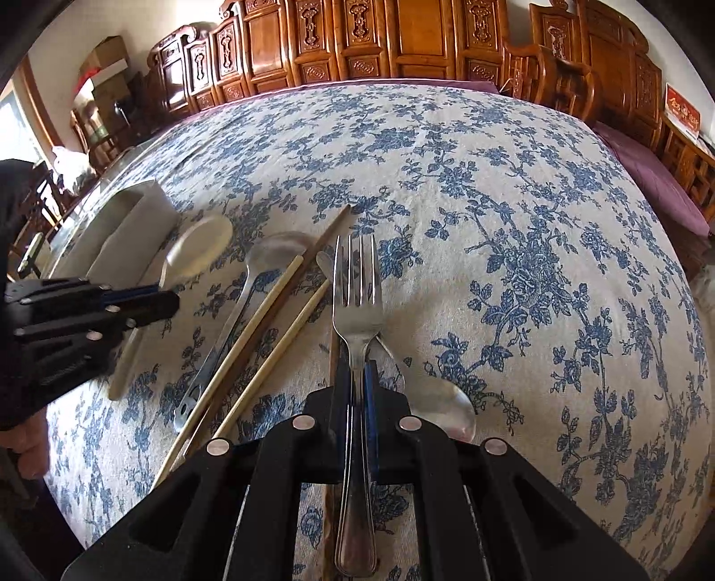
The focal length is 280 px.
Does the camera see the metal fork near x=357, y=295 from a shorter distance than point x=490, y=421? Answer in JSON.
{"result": false}
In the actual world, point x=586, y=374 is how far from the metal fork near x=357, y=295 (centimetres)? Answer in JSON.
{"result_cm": 14.6}
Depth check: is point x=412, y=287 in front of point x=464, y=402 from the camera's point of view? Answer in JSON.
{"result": false}
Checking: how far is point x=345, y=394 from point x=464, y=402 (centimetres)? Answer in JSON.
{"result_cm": 6.1}
